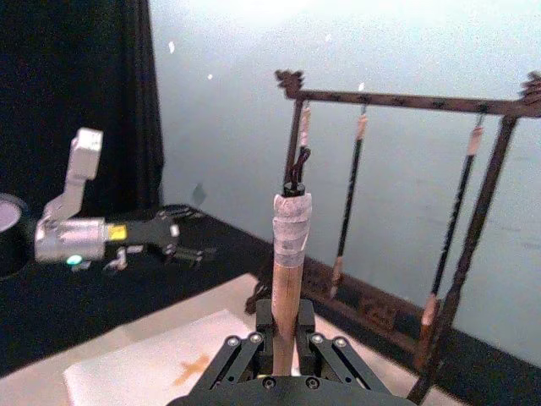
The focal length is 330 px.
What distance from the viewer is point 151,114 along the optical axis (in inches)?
40.88

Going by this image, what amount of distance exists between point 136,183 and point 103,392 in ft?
2.563

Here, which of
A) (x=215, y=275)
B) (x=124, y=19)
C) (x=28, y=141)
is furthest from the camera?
(x=124, y=19)

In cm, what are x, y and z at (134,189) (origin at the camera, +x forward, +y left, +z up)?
(106.7, 43.0, 4.3)

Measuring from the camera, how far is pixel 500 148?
0.310 meters

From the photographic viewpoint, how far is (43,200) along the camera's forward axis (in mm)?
903

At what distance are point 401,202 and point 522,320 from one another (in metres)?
0.239

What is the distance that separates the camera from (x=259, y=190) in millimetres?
805

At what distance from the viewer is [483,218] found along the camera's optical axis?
33.0 centimetres

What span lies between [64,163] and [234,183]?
487 millimetres

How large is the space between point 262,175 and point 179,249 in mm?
361

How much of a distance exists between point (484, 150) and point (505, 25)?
162 millimetres

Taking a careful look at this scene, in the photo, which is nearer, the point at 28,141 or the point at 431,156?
the point at 431,156

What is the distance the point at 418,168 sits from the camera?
53.8 cm

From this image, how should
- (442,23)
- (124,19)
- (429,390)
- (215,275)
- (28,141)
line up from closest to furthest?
(429,390) → (442,23) → (215,275) → (28,141) → (124,19)

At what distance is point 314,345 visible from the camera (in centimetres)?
13.2

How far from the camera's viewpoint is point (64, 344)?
0.439 meters

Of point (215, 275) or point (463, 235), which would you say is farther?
point (215, 275)

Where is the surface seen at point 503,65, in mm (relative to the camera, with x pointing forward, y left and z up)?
(439, -313, 183)

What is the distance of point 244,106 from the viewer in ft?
2.588

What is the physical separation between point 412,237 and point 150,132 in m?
0.831

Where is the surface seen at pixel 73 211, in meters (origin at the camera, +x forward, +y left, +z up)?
(0.397, 0.235, -0.010)

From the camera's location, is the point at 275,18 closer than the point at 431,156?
No
